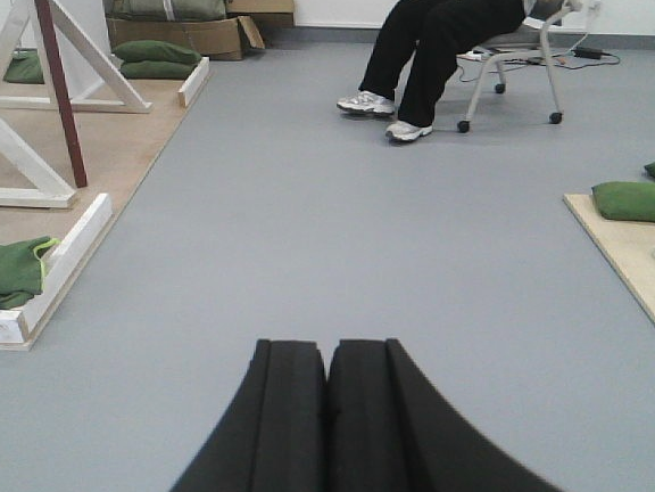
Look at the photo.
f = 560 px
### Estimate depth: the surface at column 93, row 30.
Looks like 118.7 inches.

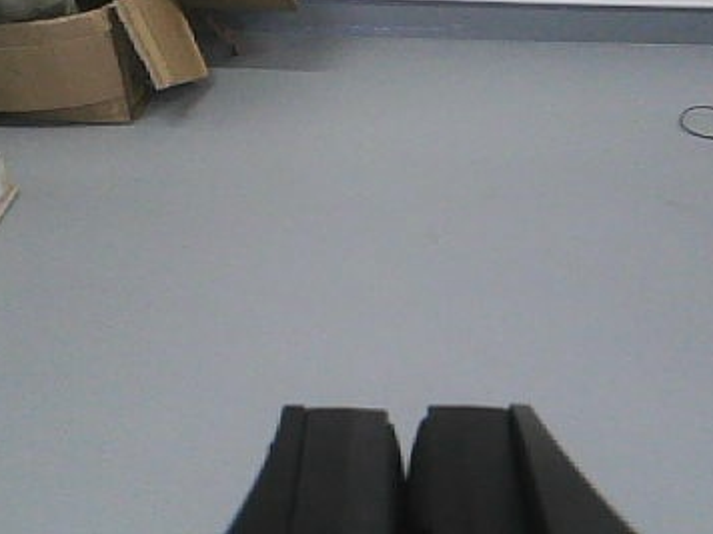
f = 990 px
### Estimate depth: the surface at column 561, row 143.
Looks like 84.4 inches.

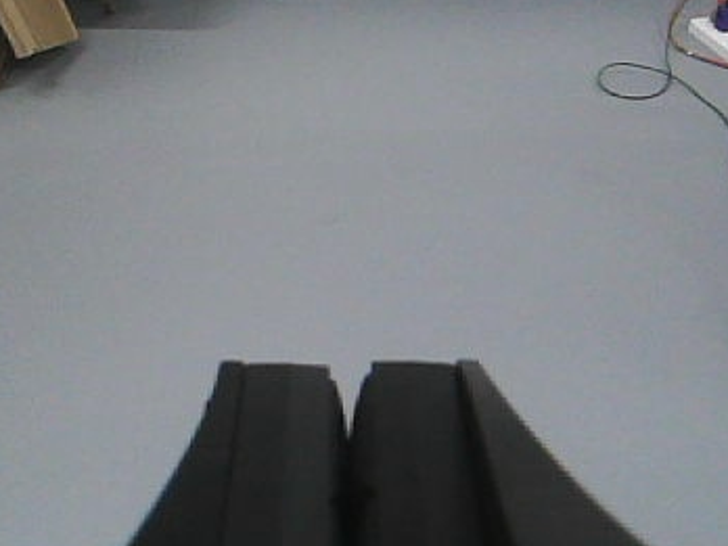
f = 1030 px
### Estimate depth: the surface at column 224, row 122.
Looks like 77.9 inches.

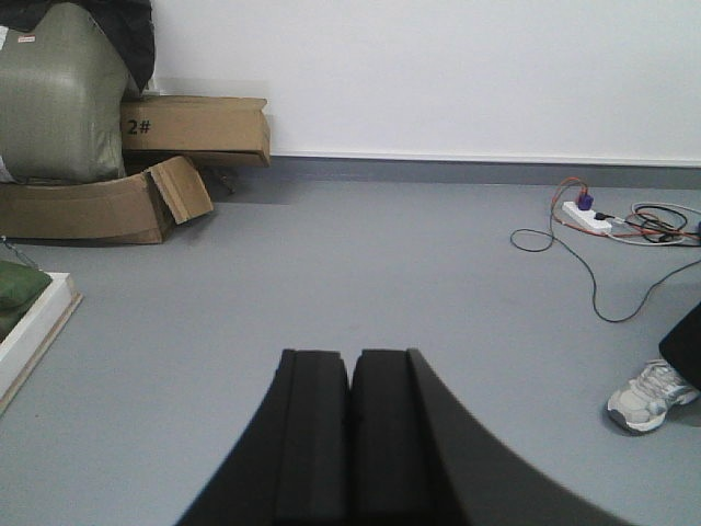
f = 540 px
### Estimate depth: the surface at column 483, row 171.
Looks like 91.5 inches.

